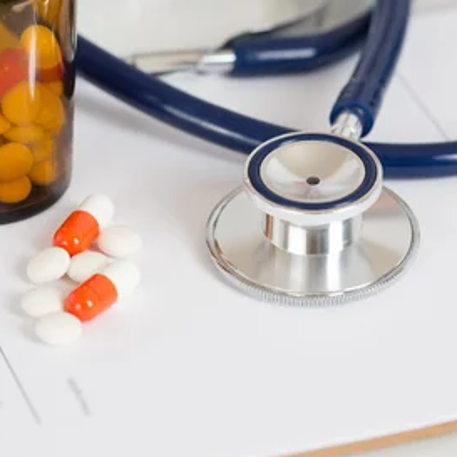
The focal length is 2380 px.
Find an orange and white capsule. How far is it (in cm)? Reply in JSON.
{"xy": [102, 290], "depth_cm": 52.2}
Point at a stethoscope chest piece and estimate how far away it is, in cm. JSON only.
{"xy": [312, 223], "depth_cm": 52.1}
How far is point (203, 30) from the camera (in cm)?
62.6
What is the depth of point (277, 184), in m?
0.53
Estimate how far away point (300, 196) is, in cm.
52.4
